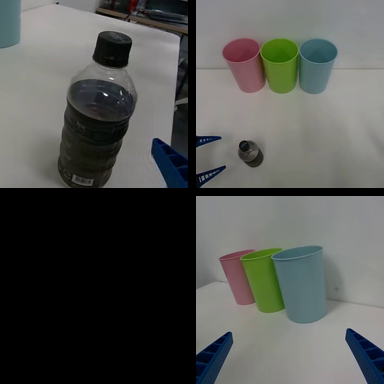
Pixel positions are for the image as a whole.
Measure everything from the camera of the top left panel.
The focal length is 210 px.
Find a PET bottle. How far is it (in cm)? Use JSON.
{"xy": [98, 121], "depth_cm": 18.6}
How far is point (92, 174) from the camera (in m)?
0.228
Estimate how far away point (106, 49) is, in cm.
16.9
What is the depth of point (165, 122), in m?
0.379
